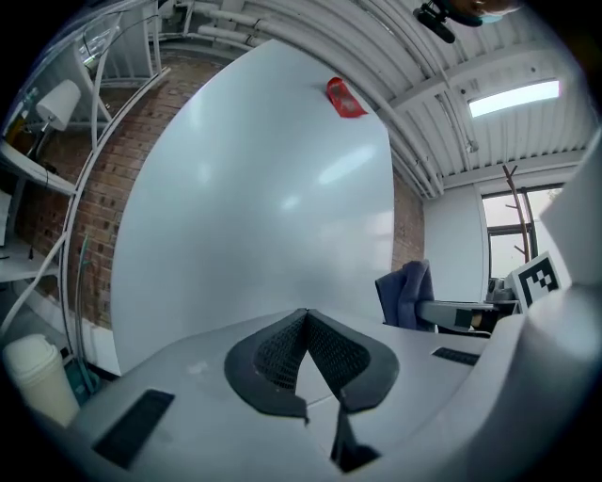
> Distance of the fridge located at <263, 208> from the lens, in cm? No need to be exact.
17 cm.
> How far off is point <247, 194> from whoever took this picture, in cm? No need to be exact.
16 cm.
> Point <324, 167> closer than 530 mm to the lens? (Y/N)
Y.
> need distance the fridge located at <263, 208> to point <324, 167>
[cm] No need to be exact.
14 cm.
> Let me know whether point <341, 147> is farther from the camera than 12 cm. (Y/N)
Y.
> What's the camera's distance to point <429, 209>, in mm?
2283 mm.
